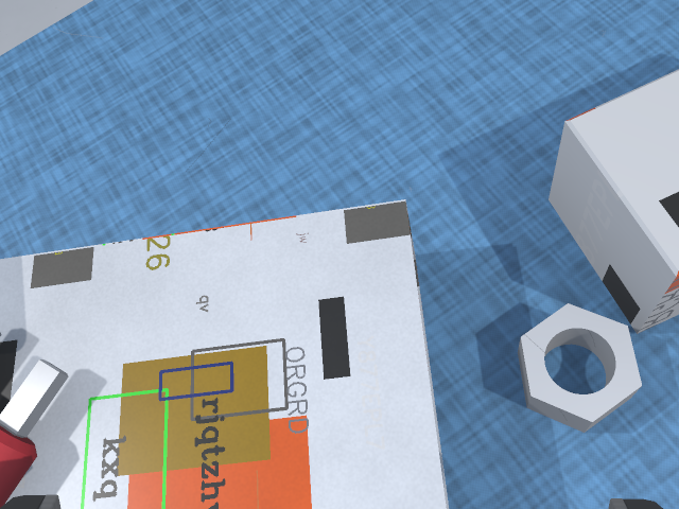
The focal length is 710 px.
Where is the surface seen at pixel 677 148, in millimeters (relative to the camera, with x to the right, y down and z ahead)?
(76, -24, 159)

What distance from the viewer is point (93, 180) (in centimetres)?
23.4

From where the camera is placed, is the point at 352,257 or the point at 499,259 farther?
the point at 499,259

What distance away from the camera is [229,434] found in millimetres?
156

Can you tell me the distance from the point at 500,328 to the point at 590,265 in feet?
0.10

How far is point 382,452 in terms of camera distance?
0.489 ft

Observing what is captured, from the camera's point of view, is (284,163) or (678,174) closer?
(678,174)

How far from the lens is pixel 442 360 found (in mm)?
190

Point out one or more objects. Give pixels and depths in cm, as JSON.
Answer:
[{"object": "nut", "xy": [593, 338], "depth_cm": 17.7}, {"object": "book", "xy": [207, 364], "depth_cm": 16.4}]

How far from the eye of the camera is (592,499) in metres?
0.17

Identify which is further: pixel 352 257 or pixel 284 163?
pixel 284 163

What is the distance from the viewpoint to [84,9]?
268 mm

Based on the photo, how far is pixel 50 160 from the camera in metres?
0.24

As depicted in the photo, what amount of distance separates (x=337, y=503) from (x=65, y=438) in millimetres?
65

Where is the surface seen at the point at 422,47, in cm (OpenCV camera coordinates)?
(2.8, -6.9, 23.4)

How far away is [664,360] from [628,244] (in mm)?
37

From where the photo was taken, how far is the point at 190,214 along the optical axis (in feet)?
0.73
